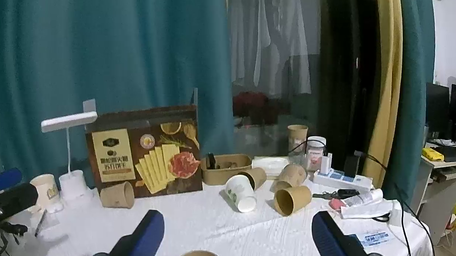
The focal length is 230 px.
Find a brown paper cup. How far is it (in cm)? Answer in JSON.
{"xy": [291, 199], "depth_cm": 56.2}
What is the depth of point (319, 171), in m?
0.71
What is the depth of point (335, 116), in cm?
127.6
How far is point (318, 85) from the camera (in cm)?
135.9
